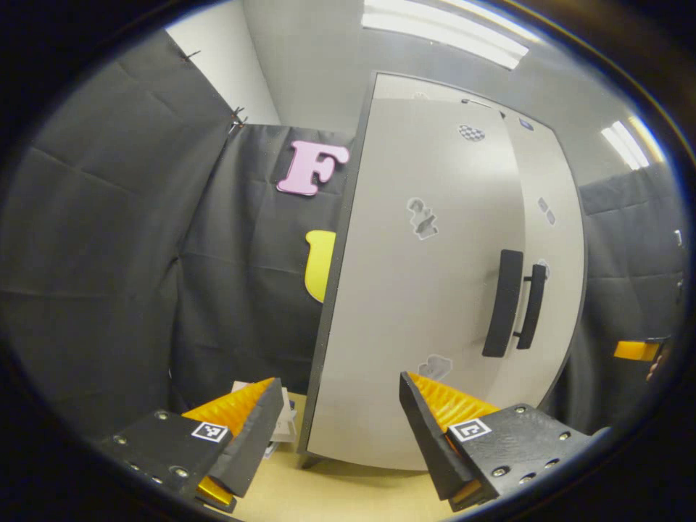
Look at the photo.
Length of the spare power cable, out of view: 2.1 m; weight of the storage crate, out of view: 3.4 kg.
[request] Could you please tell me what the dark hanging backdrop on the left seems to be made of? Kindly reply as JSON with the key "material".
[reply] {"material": "fabric"}
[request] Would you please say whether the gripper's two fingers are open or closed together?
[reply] The gripper's two fingers are open, with a gap between them.
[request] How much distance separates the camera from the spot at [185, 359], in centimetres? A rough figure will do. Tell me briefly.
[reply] The depth is 73 centimeters.
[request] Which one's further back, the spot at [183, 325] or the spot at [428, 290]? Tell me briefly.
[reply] The spot at [183, 325] lies farther out.
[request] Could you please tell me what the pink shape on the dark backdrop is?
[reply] It is a large decorative letter F.
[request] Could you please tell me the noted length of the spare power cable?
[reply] 2.1 m
